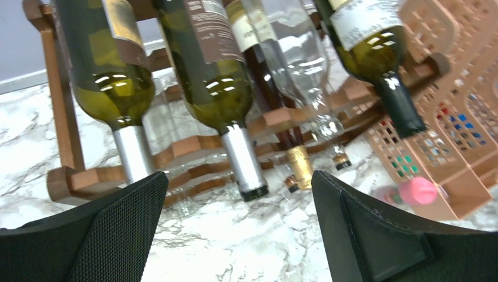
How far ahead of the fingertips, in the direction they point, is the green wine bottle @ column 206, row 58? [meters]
approx. 0.13 m

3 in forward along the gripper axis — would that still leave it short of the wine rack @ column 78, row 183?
nope

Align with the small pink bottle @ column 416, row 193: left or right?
right

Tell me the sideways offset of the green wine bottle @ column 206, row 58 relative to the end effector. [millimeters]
33 mm to the left

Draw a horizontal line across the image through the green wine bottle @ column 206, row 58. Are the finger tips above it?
nope

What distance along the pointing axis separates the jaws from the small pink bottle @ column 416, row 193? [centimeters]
approx. 11 cm

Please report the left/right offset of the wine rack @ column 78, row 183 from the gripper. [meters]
0.15 m to the left

